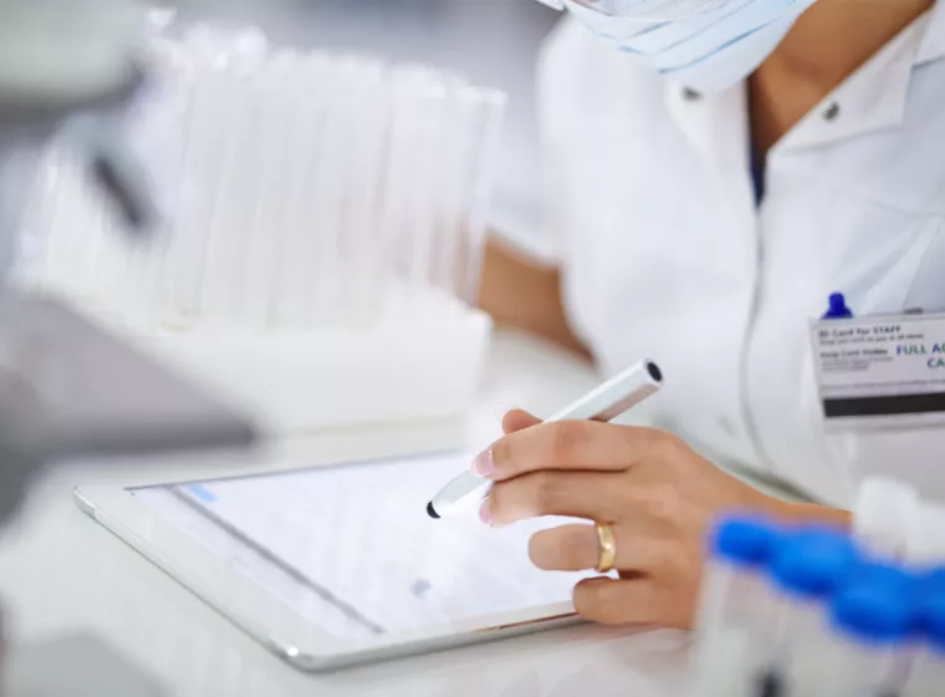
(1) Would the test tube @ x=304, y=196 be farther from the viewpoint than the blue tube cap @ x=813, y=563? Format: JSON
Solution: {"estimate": true}
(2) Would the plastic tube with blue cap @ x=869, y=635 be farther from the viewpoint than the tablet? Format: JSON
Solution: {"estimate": false}
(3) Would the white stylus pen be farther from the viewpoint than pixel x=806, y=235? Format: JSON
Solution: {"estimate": false}
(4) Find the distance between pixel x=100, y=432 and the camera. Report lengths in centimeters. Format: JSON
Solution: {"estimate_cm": 81}
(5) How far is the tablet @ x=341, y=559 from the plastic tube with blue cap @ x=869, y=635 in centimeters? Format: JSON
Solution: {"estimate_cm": 25}
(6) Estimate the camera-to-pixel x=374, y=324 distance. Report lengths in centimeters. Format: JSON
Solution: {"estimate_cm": 87}
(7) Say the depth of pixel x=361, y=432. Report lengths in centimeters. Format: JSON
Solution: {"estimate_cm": 86}
